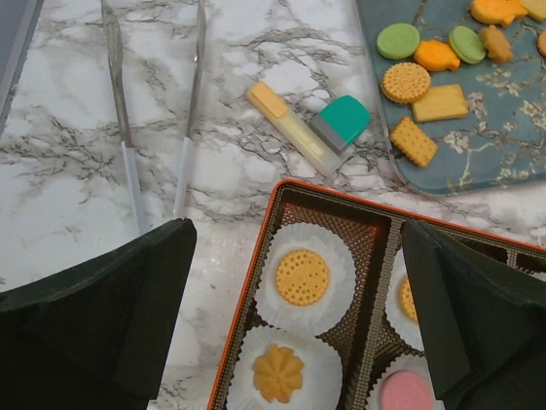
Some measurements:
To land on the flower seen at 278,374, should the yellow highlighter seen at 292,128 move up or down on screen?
down

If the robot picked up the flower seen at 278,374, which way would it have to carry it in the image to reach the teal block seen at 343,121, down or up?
up

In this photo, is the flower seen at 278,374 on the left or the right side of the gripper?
left

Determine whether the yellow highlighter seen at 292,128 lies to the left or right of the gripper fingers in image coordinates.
left

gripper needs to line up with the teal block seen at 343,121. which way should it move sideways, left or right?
right

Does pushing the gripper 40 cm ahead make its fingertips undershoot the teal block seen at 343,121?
no

